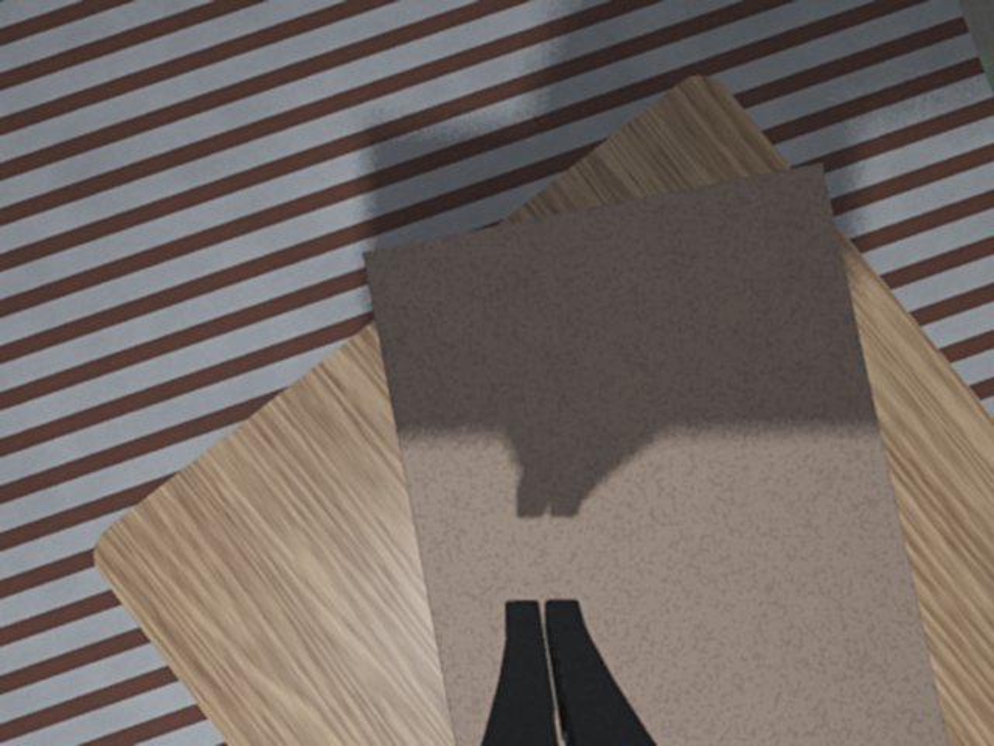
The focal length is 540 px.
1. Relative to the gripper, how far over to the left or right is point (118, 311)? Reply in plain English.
Compared with the fingertips, point (118, 311) sits off to the side by 17.3 centimetres left.
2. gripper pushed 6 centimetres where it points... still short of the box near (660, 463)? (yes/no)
no
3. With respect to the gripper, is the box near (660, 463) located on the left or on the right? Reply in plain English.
Horizontally, the box near (660, 463) is offset from the gripper to the right.
